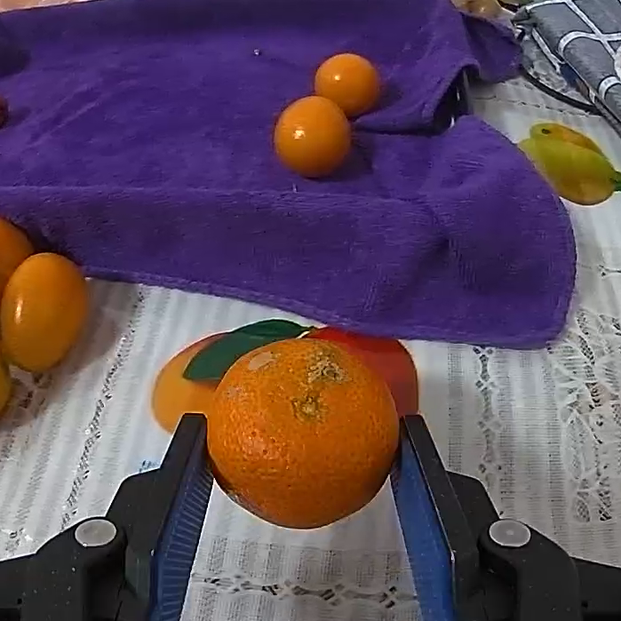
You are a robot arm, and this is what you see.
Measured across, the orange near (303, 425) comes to 38mm.
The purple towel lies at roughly 246mm from the camera.
